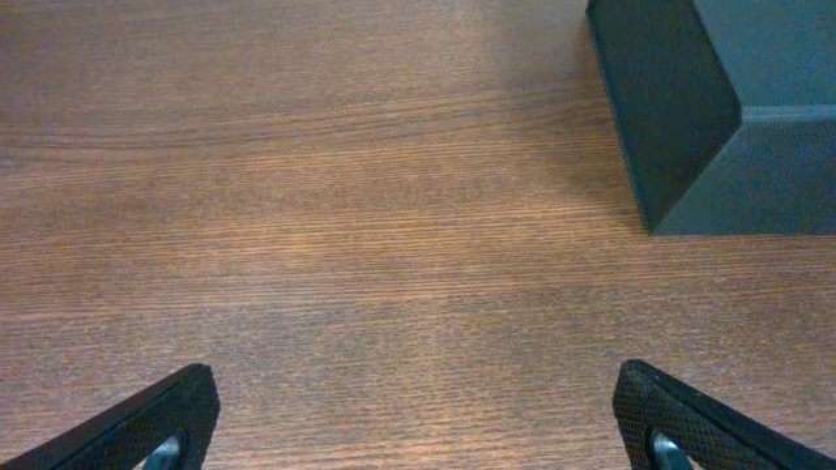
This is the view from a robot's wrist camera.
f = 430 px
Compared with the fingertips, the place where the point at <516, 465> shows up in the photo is lower.
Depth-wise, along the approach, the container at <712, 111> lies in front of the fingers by 0.09 m.
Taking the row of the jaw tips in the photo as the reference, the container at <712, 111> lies above it.
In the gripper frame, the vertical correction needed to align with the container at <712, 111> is 0.04 m up.
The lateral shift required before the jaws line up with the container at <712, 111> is 0.11 m to the right.
